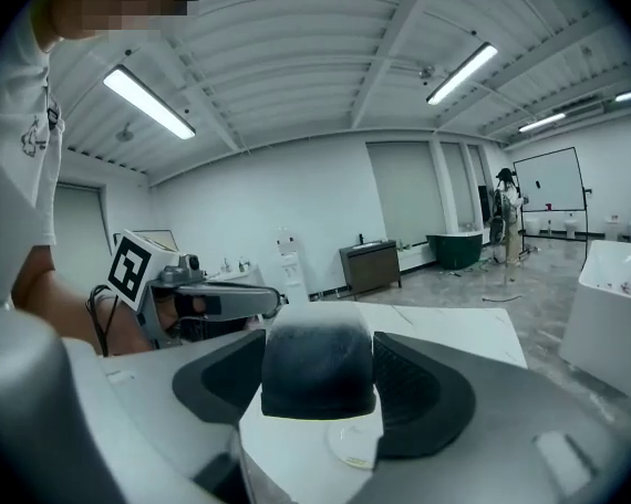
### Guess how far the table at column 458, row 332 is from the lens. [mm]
409

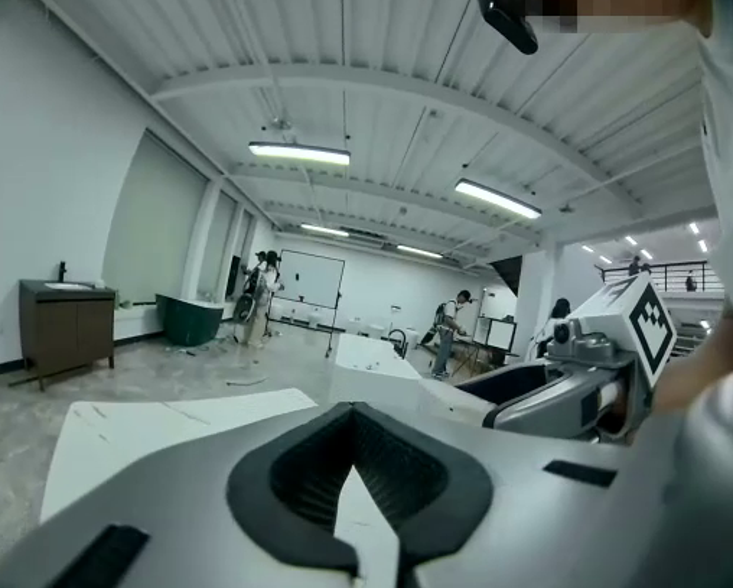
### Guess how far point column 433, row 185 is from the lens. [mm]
3015

